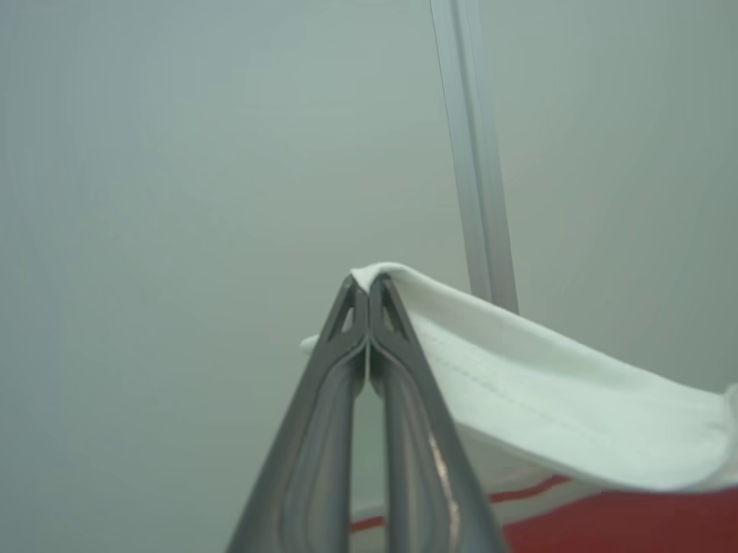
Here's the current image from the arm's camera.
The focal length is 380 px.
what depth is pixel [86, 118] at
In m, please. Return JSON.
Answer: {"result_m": 0.423}
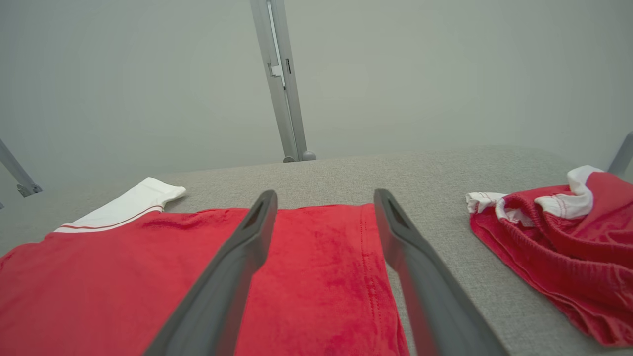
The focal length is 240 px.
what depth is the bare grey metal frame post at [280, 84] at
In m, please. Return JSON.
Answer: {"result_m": 0.652}
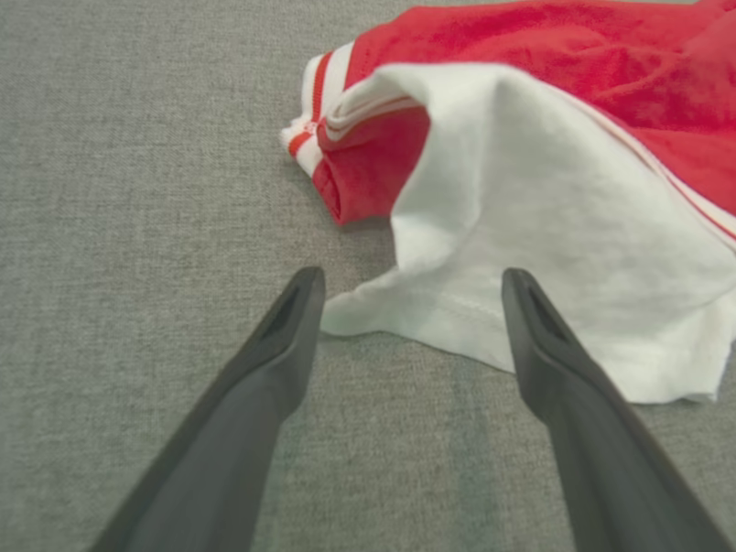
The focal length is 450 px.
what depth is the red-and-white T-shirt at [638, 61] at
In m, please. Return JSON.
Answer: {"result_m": 0.151}
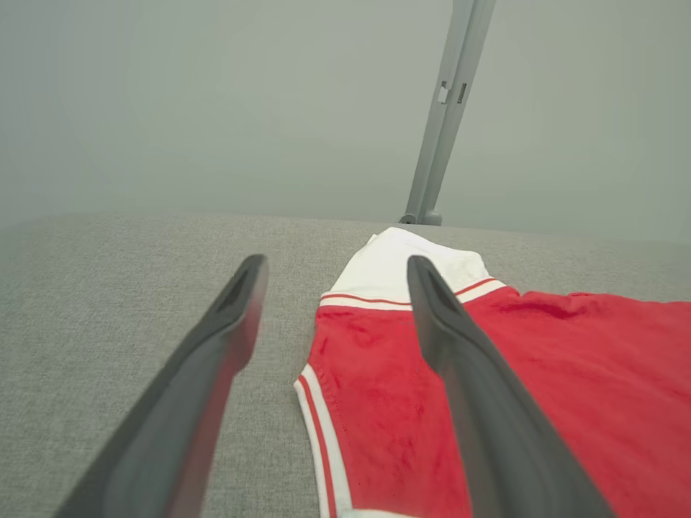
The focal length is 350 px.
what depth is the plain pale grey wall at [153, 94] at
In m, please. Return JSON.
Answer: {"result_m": 0.576}
